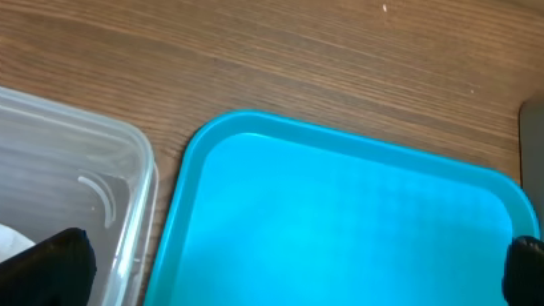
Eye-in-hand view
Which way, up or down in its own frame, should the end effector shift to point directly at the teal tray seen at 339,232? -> In gripper coordinates, the vertical direction toward the teal tray seen at 339,232 is down.
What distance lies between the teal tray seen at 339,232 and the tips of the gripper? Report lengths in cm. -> Around 24.9 cm to the teal tray seen at 339,232.
